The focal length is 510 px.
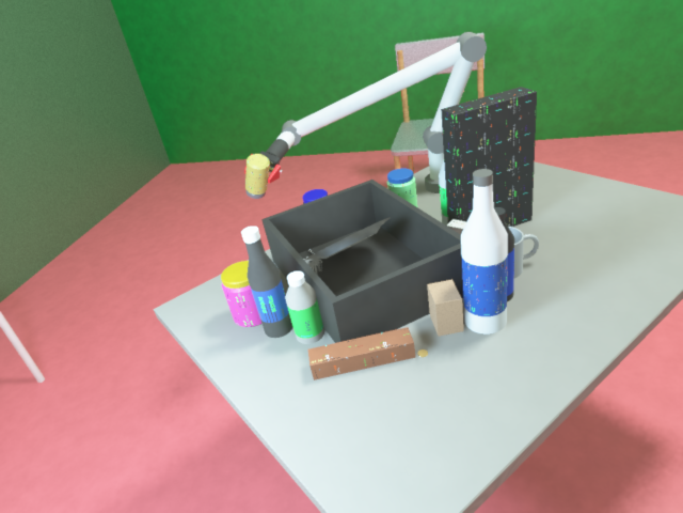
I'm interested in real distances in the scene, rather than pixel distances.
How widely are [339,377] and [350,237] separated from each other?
0.29 meters

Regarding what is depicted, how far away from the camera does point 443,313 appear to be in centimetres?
92.0

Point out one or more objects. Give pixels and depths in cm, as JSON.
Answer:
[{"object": "jar", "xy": [256, 175], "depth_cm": 136.8}, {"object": "plate", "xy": [348, 241], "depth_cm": 106.1}, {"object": "bottle", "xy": [266, 286], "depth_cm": 95.5}, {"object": "box", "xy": [445, 308], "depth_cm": 91.4}]

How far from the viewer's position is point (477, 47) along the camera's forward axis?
48.52 inches

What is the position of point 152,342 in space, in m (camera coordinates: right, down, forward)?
(-0.824, 0.374, 2.227)

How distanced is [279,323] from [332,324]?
0.12m

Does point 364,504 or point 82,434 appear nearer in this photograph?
point 364,504

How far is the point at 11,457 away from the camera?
1.80 meters

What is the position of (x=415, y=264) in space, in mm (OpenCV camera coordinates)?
(137, 15, 943)

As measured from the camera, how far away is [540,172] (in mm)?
1433

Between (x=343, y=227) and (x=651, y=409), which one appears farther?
(x=651, y=409)

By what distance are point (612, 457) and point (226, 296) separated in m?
1.18

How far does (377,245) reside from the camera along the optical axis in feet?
4.09

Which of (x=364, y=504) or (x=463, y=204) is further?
(x=463, y=204)

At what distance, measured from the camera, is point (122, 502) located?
62.07 inches

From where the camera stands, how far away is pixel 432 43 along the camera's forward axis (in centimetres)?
246.1

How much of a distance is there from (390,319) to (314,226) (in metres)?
0.39

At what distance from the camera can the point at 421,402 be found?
32.52 inches
